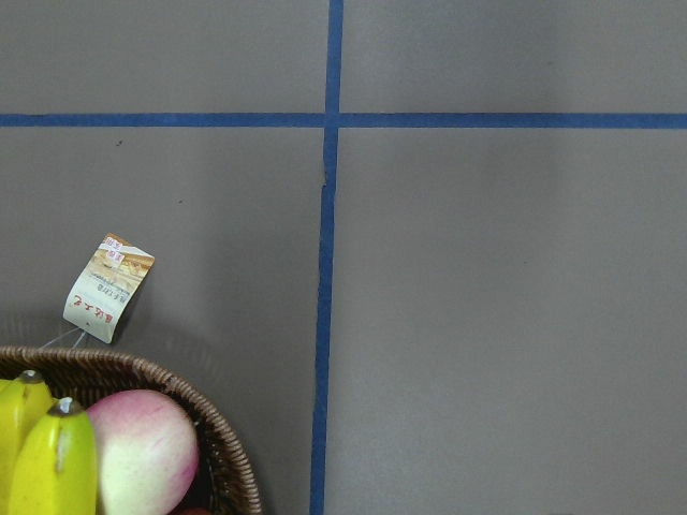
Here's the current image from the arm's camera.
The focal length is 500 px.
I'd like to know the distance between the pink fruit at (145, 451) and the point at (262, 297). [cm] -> 12.2 centimeters
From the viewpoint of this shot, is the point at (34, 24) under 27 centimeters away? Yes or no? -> No
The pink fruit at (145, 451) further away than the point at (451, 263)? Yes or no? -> No
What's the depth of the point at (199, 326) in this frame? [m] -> 0.363 meters
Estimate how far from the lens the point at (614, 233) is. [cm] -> 32.9 centimeters
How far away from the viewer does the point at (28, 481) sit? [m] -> 0.251 meters
